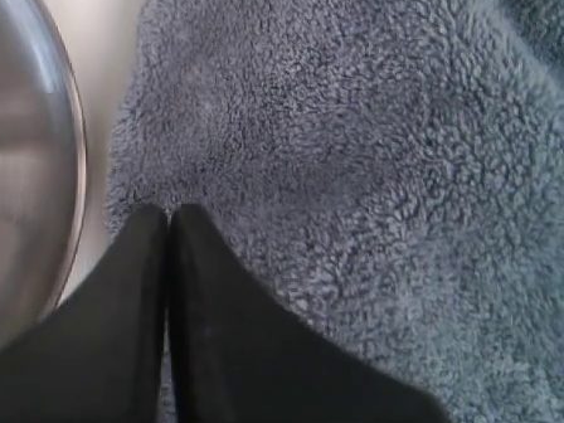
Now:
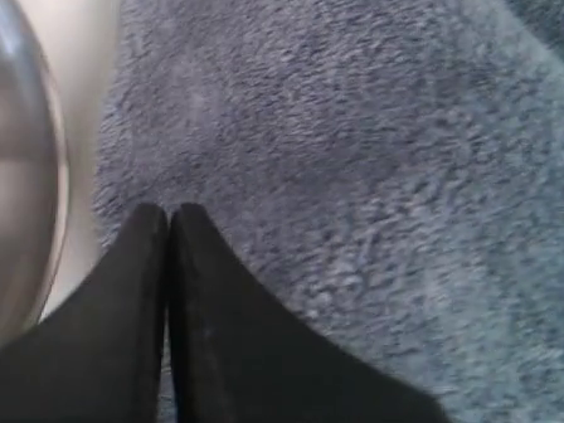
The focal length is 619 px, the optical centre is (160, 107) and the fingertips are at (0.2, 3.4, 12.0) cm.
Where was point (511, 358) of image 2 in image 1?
[478, 369]
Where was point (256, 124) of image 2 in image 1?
[260, 132]
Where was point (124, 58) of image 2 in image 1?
[139, 66]
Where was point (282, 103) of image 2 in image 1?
[286, 113]
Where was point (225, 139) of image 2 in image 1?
[231, 145]
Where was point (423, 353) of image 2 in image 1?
[392, 360]
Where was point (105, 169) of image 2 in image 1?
[117, 170]
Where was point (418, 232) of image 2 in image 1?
[394, 246]
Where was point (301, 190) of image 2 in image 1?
[293, 200]
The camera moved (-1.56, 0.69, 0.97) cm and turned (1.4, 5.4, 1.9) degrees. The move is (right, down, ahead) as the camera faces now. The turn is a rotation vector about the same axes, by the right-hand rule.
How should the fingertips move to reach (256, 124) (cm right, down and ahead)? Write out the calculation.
Same point in image 1: (260, 132)
Lens distortion: small
With the camera's turn undone = (260, 132) rotated by (-1.4, -5.4, -1.9) degrees = (202, 144)
Disparity in x = 202 - 256 = -54 px
Pixels from centre = 202 - 160 = 42 px
Depth = (focal length * move right - pixels from centre * move ahead) / disparity = (619 * (-1.56) - 42 * 0.97) / (-54) = (-965.64 - 40.74) / (-54) = -1006.38 / (-54) = 18.6 cm
Right of the camera = (x - centre x) * depth / focal length = (256 - 160) * 18.6 / 619 = 2.9 cm
Down from the camera = (y - centre y) * depth / focal length = (124 - 107) * 18.6 / 619 = 0.5 cm
From the fingertips = (right, down, depth) - fingertips = (2.9, 0.5, 18.6) - (0.2, 3.4, 12.0) = (2.7, -2.9, 6.6) cm
Between the fingers? no
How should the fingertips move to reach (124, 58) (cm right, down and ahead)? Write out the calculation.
Same point in image 1: (139, 66)
Lens distortion: small
With the camera's turn undone = (139, 66) rotated by (-1.4, -5.4, -1.9) degrees = (79, 83)
Disparity in x = 79 - 124 = -45 px
Pixels from centre = 79 - 160 = -81 px
Depth = (focal length * move right - pixels from centre * move ahead) / disparity = (619 * (-1.56) - (-81) * 0.97) / (-45) = (-965.64 - (-78.57)) / (-45) = -887.07 / (-45) = 19.7 cm
Right of the camera = (x - centre x) * depth / focal length = (124 - 160) * 19.7 / 619 = -1.1 cm
Down from the camera = (y - centre y) * depth / focal length = (58 - 107) * 19.7 / 619 = -1.6 cm
From the fingertips = (right, down, depth) - fingertips = (-1.1, -1.6, 19.7) - (0.2, 3.4, 12.0) = (-1.3, -5.0, 7.7) cm
Between the fingers? no
